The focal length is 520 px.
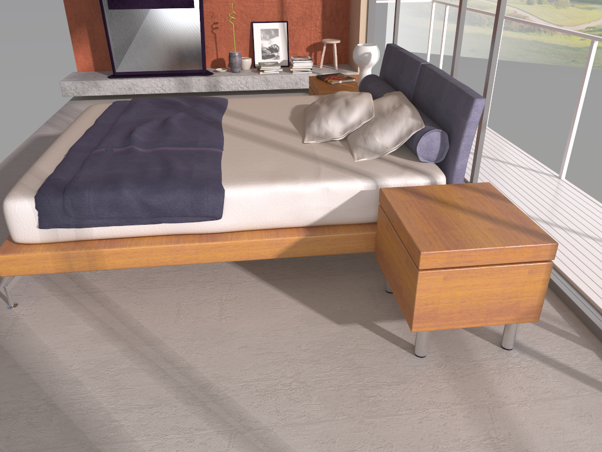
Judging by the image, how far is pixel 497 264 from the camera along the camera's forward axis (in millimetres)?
2079

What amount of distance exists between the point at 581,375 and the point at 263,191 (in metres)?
1.63

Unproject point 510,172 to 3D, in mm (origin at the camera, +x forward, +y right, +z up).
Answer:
(4013, 1613, 409)

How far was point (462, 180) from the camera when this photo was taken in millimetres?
2786

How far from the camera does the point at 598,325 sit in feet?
7.85

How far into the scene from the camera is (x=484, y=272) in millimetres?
2072

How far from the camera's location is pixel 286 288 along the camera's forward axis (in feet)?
9.13

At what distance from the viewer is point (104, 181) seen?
2551 mm

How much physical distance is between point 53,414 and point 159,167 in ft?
4.12

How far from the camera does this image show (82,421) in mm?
1995

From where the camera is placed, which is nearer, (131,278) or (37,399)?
(37,399)

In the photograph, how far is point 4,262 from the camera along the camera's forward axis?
252 centimetres

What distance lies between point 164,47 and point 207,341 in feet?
15.5

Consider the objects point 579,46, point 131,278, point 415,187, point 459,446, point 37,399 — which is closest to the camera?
point 459,446

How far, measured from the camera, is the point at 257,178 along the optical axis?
104 inches

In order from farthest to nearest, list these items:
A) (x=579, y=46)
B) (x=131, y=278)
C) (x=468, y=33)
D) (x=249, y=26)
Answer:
(x=468, y=33)
(x=579, y=46)
(x=249, y=26)
(x=131, y=278)

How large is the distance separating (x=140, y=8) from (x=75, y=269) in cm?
437

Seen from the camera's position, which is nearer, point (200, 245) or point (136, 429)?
point (136, 429)

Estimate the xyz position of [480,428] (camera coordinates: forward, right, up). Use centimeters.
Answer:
(195, 67, -76)

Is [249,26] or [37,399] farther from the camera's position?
[249,26]

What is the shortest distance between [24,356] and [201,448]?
100 centimetres

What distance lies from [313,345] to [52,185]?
1.49 metres

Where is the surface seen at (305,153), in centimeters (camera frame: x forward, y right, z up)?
(298, 3, 41)
